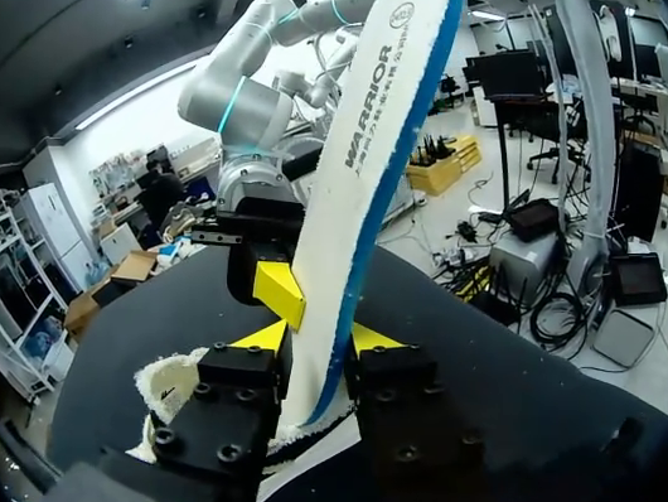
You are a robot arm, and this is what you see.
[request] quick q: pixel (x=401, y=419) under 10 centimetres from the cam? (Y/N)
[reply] Y
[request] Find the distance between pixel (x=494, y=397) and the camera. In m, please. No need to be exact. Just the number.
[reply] 0.16
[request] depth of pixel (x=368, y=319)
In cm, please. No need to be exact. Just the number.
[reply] 28
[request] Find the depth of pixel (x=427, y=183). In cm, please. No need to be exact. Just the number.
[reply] 203
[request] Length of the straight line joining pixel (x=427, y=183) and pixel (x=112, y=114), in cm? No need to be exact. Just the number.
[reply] 496
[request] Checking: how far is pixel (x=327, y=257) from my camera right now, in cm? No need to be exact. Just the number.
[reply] 11
